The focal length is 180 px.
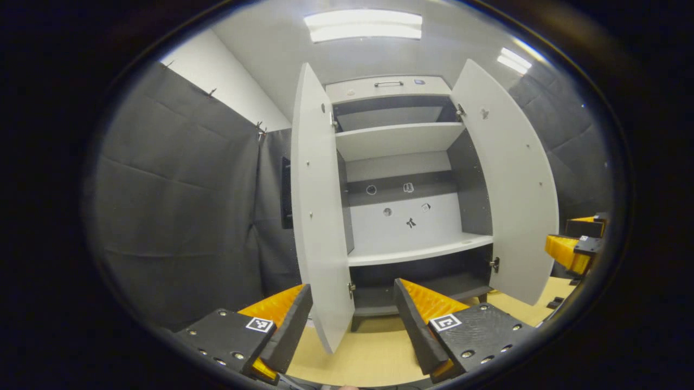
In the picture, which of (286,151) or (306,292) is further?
(286,151)

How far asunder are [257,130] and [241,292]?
1.384 meters

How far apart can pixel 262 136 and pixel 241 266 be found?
1.160 m

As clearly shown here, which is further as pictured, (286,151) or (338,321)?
(286,151)

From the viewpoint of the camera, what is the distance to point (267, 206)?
1.040 m

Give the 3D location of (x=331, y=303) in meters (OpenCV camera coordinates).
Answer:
(-0.028, 0.221, 0.268)

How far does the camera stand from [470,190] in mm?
535

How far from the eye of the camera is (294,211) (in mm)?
228

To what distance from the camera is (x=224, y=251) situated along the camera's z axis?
709mm

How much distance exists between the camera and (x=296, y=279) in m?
0.926

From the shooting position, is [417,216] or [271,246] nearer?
[417,216]

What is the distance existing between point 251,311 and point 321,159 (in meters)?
0.337

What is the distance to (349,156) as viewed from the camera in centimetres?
73.9

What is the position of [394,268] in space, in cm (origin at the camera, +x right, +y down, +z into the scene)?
(19.1, 32.2, 62.5)

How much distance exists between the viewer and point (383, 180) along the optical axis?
0.745 m

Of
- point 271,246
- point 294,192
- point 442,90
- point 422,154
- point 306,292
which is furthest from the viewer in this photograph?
point 271,246

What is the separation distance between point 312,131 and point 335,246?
27.6 centimetres

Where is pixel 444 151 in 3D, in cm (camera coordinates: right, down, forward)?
(46.7, -25.4, 70.5)

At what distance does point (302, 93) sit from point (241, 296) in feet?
3.469

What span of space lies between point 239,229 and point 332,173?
783 mm

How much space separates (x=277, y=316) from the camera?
8.3 centimetres

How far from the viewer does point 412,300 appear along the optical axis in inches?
3.92

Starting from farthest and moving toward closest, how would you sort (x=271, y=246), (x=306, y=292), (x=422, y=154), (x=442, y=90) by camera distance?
(x=271, y=246), (x=422, y=154), (x=442, y=90), (x=306, y=292)
